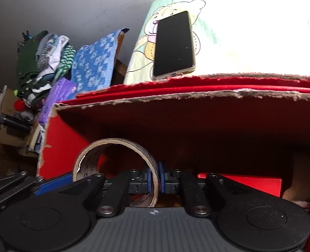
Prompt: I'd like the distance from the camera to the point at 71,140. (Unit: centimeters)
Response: 16.9 centimeters

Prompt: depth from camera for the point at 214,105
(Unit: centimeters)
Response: 7.3 centimeters

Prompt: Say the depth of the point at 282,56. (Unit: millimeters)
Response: 144 millimeters

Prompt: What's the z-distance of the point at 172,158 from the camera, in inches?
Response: 7.2 inches

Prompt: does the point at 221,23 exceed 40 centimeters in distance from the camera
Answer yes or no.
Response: no

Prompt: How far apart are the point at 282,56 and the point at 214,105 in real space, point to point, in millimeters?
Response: 170 millimeters

